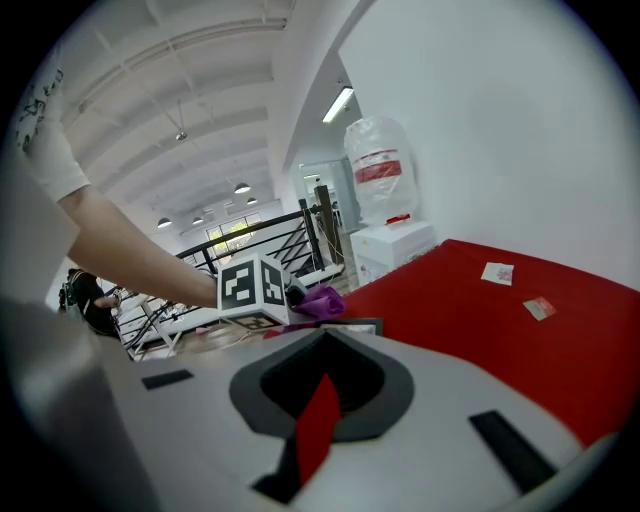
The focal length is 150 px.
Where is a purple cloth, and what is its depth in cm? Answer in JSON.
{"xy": [323, 303], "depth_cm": 26.7}
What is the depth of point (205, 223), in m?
4.66
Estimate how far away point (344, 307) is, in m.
0.30
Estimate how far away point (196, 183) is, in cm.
414.1
